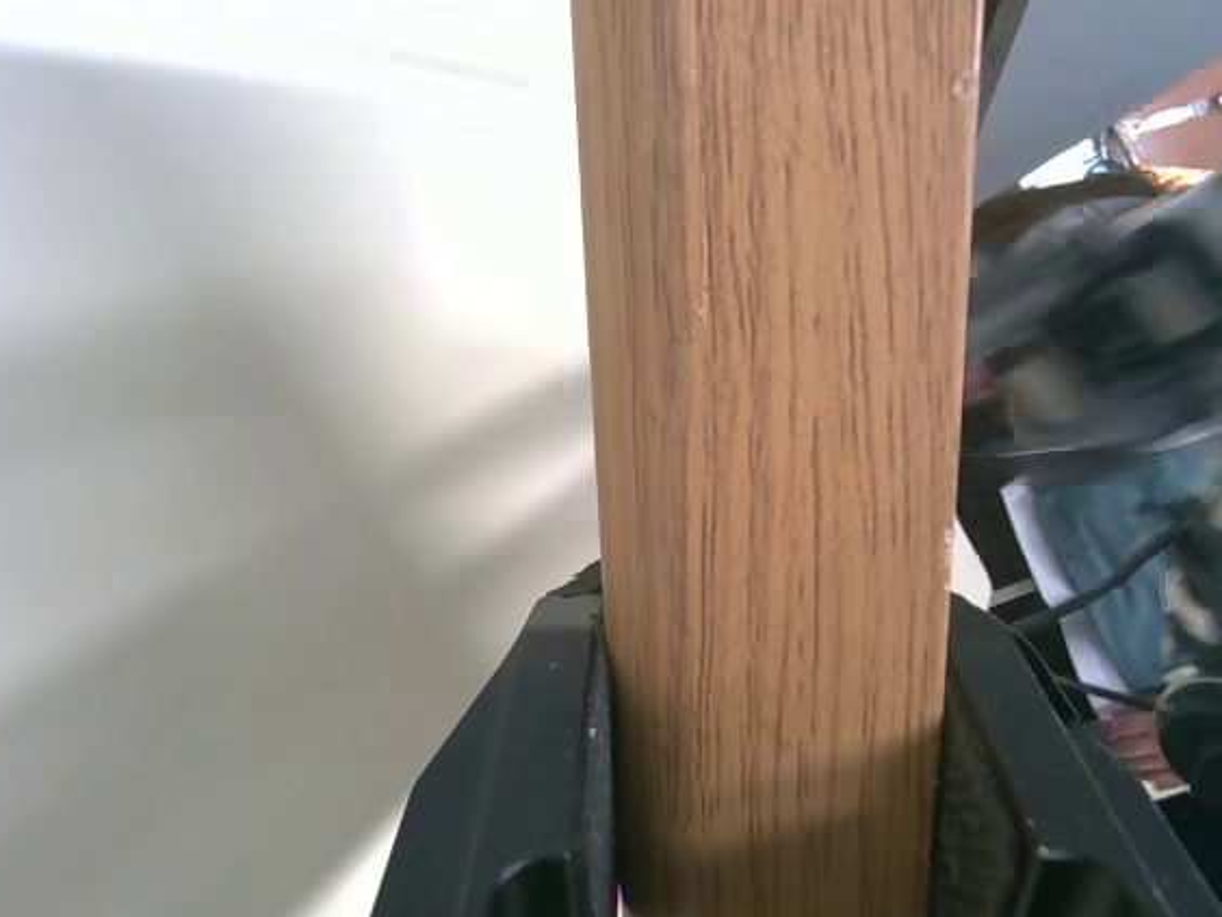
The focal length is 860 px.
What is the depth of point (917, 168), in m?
0.062
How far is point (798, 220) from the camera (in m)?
0.062
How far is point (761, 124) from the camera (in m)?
0.060
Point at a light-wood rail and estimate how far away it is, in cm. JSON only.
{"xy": [765, 523], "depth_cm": 6.4}
